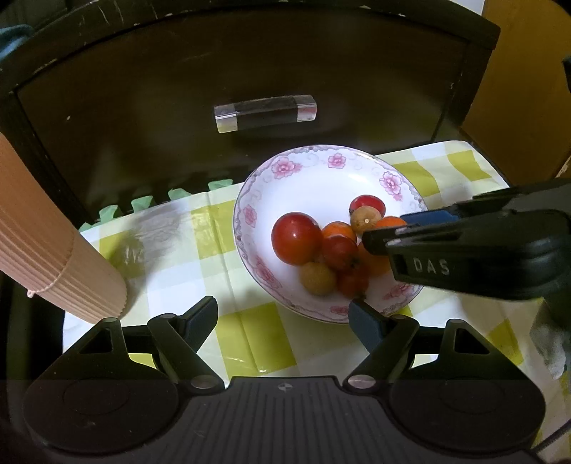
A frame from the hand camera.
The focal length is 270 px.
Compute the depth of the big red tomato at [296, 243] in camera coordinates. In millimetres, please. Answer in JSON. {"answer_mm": 207}
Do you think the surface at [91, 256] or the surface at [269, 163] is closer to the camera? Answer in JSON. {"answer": "surface at [91, 256]"}
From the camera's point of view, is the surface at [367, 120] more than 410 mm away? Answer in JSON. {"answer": false}
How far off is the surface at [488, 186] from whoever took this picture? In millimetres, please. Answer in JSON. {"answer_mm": 284}
